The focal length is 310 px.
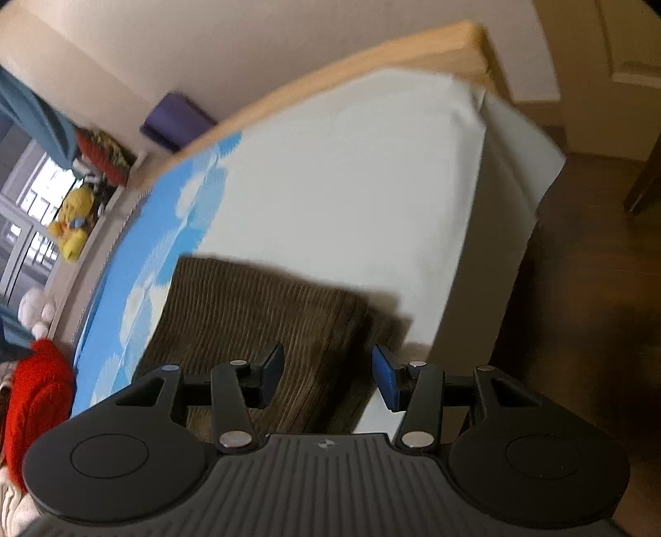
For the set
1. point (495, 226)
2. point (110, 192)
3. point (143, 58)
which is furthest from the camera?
point (110, 192)

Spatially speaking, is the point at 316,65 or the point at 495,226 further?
the point at 316,65

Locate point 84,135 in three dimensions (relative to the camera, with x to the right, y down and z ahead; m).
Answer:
(-1.114, -0.651, 0.969)

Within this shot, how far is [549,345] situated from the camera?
41.7cm

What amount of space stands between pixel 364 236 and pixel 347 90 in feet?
0.725

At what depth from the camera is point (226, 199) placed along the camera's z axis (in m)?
0.442

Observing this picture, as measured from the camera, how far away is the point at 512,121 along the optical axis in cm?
23.9

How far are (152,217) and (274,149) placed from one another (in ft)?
1.922

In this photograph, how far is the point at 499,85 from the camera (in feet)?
0.793

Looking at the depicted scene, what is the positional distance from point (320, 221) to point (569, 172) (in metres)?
0.629

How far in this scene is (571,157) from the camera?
0.511m

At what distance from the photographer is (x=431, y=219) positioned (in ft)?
0.640

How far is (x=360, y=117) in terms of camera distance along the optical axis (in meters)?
0.300

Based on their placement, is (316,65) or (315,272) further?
(316,65)

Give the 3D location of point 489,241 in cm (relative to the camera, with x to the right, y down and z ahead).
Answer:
(12.1, -2.8, 20.9)

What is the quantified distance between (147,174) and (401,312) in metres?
1.522

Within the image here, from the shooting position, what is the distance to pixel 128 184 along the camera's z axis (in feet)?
4.001

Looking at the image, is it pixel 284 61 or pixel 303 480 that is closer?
pixel 303 480

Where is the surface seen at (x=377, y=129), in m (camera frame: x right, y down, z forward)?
(0.048, -0.144, 0.273)

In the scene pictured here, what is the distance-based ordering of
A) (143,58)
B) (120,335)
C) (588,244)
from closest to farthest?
(588,244)
(120,335)
(143,58)

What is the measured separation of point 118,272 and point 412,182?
3.202ft

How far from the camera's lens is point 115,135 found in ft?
3.603

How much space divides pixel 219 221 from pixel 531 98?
794 mm
